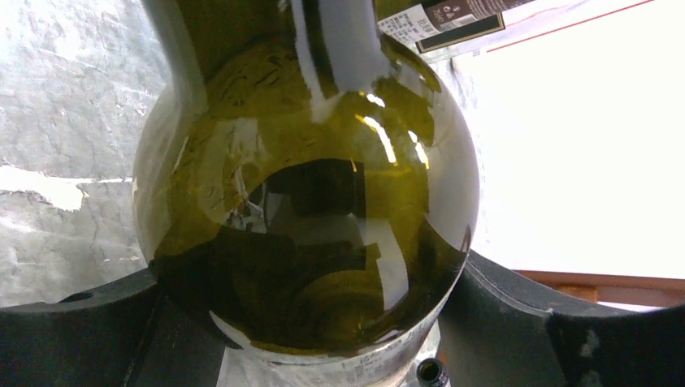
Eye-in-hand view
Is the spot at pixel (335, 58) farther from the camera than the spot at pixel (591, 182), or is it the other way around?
The spot at pixel (591, 182).
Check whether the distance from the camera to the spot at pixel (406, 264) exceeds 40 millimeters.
Yes.
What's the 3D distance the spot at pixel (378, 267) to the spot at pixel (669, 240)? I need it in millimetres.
Roughly 582 millimeters.
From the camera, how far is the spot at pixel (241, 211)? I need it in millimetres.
Roughly 75 millimeters.
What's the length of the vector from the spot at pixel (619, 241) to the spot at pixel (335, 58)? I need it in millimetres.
Roughly 595 millimeters.
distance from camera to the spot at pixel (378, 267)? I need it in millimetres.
Roughly 79 millimeters.
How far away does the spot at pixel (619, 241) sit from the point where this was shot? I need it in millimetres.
Roughly 496 millimeters.
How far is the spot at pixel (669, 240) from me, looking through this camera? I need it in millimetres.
Roughly 464 millimeters.
